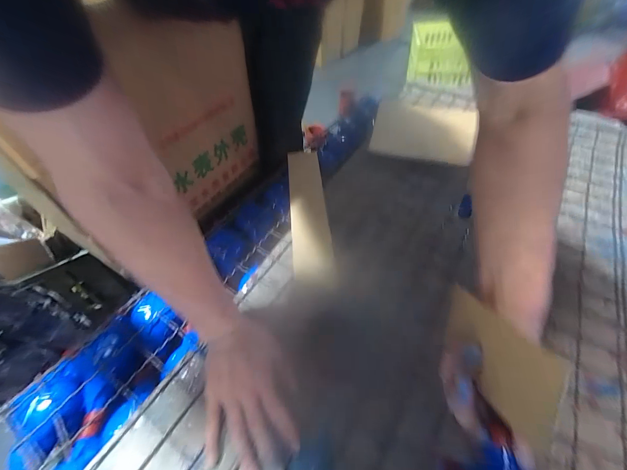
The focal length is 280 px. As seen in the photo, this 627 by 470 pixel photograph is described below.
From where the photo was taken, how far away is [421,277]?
0.486 metres

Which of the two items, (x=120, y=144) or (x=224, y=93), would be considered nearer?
(x=120, y=144)

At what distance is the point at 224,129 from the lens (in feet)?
1.865

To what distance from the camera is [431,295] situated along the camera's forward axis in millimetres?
461

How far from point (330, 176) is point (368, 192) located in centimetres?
9.2

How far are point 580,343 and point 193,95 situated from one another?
694mm

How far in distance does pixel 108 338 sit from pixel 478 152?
0.569 m

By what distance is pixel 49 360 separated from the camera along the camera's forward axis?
1.711 feet

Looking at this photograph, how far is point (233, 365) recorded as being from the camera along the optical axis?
14.11 inches

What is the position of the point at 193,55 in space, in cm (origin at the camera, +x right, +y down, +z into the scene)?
(-18.5, -27.8, 43.8)

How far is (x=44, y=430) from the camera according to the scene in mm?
336

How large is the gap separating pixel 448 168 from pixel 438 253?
253mm

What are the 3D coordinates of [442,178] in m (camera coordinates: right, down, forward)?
(0.292, -0.129, 0.643)

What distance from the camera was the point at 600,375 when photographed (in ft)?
1.231

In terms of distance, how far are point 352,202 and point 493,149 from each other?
0.325 meters

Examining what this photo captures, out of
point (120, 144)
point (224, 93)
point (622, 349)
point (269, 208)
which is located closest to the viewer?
point (120, 144)

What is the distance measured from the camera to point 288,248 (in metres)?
0.523

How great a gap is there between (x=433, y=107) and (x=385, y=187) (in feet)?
1.272

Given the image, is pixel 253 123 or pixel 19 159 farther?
pixel 253 123

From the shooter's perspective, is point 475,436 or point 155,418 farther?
point 155,418

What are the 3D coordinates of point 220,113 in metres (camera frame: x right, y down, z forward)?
(-0.176, -0.230, 0.535)

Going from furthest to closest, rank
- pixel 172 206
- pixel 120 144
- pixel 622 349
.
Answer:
pixel 622 349 > pixel 172 206 > pixel 120 144

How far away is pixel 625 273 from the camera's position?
0.475 m
